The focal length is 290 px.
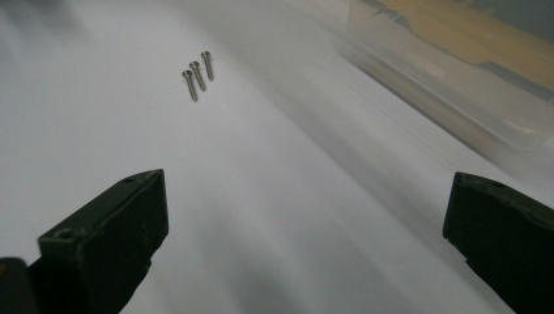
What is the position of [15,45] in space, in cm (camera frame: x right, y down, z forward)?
(-19.8, -8.5, 21.5)

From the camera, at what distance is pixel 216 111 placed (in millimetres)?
174

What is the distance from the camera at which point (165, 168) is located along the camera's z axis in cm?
15.3

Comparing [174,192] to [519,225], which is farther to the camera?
[174,192]

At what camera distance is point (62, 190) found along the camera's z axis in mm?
147

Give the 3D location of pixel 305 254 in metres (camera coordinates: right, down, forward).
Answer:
(0.013, 0.044, 0.127)

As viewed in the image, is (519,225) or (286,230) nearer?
(519,225)

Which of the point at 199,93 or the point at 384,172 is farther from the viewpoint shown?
the point at 199,93

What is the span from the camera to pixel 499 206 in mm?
70

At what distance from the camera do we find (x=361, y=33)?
0.214 m

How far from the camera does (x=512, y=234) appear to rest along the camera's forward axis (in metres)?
0.067

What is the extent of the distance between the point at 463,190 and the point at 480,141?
0.335 feet

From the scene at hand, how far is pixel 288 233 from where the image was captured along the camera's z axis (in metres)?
0.133

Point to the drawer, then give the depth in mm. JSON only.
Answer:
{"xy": [456, 72], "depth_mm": 189}

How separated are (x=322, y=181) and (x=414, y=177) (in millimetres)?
49

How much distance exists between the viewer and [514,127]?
16.4cm

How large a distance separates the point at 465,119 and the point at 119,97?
215 mm

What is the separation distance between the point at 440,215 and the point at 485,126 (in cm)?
6.9
